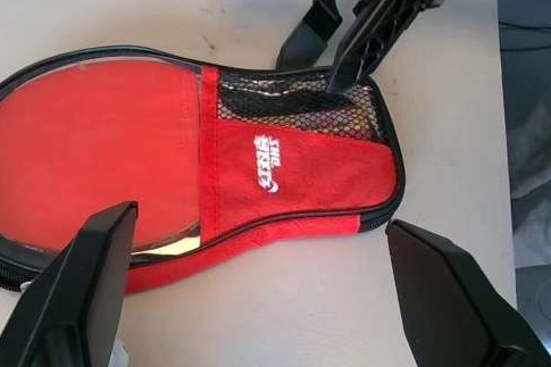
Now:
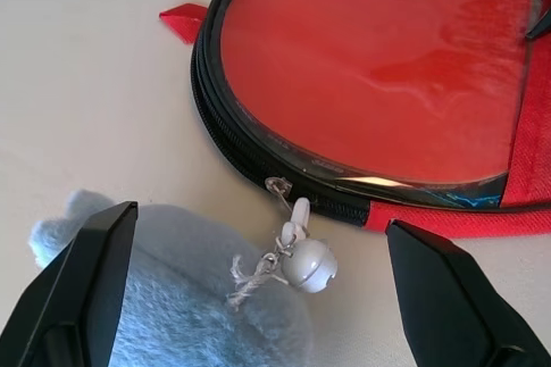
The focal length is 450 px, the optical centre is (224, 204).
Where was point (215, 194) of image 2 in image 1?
hidden
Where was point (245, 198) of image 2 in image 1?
hidden
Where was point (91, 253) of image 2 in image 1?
on the gripper
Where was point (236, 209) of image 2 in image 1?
hidden
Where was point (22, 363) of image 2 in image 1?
on the gripper
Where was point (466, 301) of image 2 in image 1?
on the gripper
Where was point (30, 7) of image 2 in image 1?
out of view
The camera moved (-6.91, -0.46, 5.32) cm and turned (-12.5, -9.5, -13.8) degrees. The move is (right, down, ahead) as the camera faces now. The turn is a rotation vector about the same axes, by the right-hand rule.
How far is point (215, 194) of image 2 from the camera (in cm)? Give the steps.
Same point in image 1: hidden, so can't triangulate
Depth ≈ 20.2 cm
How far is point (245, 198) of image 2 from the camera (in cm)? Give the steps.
Same point in image 1: hidden, so can't triangulate
Depth ≈ 20.0 cm
